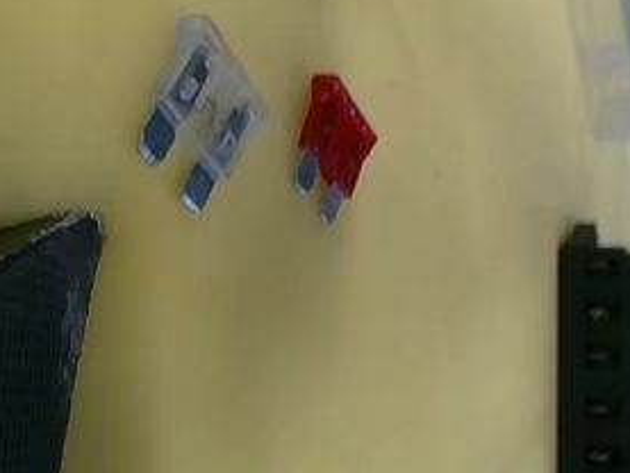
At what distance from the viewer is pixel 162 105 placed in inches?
4.27

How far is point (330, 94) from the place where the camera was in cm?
14.4

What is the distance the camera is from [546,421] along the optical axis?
0.290 m

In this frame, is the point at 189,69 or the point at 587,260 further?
the point at 587,260

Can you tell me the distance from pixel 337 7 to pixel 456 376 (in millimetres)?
94

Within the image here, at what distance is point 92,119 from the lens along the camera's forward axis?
0.098m

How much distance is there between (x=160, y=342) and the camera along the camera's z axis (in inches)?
4.29

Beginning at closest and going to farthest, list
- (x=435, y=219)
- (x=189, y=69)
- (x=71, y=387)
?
1. (x=71, y=387)
2. (x=189, y=69)
3. (x=435, y=219)

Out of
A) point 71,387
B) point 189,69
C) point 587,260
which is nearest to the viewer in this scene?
point 71,387

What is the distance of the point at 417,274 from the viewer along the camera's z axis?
18.7 centimetres

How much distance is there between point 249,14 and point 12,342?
0.069 m

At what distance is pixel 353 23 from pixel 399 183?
1.37 inches

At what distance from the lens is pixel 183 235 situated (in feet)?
0.371

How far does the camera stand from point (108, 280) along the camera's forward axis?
0.330 ft

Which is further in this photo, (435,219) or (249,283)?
(435,219)

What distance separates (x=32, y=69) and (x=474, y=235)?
15.1cm

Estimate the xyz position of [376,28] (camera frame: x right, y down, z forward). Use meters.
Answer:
(0.012, -0.040, 0.170)

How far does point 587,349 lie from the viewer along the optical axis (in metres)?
0.301

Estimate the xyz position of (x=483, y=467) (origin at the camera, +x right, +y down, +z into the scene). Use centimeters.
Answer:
(4.1, 5.7, 22.4)

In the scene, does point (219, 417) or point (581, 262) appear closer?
point (219, 417)

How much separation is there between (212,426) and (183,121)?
0.131 feet

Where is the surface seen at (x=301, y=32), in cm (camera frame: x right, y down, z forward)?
(-0.2, -3.3, 14.2)

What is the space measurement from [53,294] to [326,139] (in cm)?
7.3
